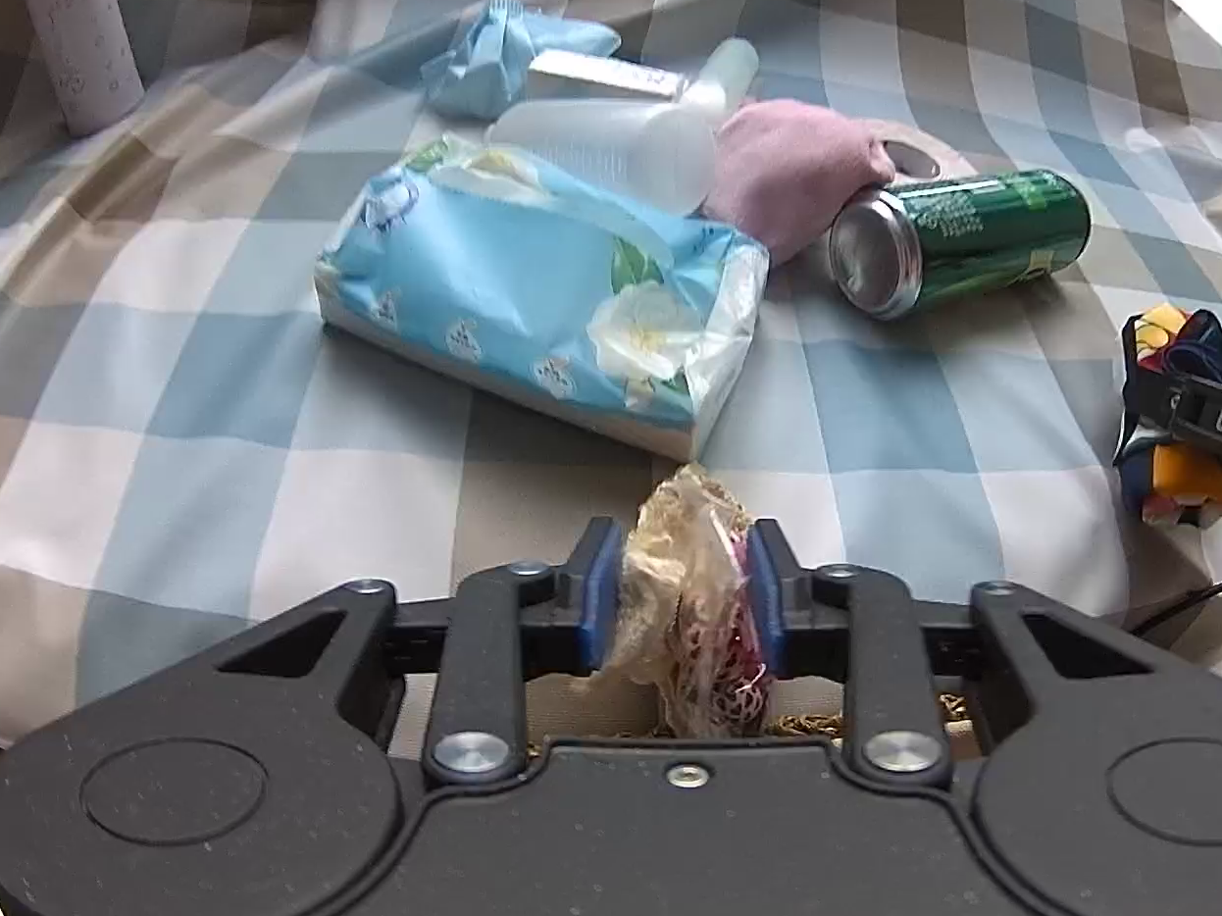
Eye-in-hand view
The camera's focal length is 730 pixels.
Question: gripper aperture needed for the blue tissue pack at [593, 308]? Use a full sentence.
Answer: Width-wise, the blue tissue pack at [593, 308] comes in at 7.4 cm.

Question: Calculate the distance from the pink cloth at [789, 162] to the can at [909, 246]. Use a full sentence.
Answer: The can at [909, 246] lies at a distance from the pink cloth at [789, 162] of about 6.0 cm.

Question: Looking at this photo, what's the depth of the can? Use a full sentence.
Answer: From the viewpoint of this photo, the can is 27.4 cm away.

Question: Say the depth of the pink cloth. Use a full sentence.
Answer: The pink cloth has a depth from the camera of 29.0 cm.

